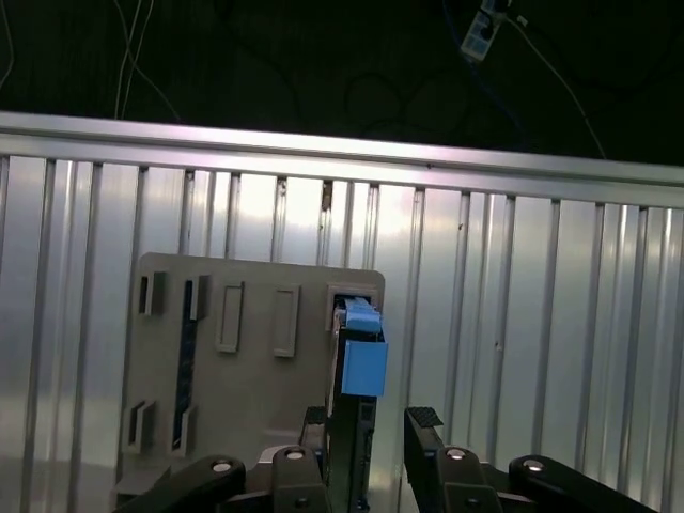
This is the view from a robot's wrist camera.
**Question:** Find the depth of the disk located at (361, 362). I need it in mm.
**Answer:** 205 mm

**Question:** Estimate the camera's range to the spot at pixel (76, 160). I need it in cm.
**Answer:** 36.4 cm

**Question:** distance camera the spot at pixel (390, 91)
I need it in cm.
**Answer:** 120.0 cm

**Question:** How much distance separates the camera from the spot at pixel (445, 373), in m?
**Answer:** 0.367 m

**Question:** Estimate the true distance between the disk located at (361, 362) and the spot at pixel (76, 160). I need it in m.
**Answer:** 0.318 m

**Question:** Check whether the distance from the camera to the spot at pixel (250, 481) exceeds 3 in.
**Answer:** yep

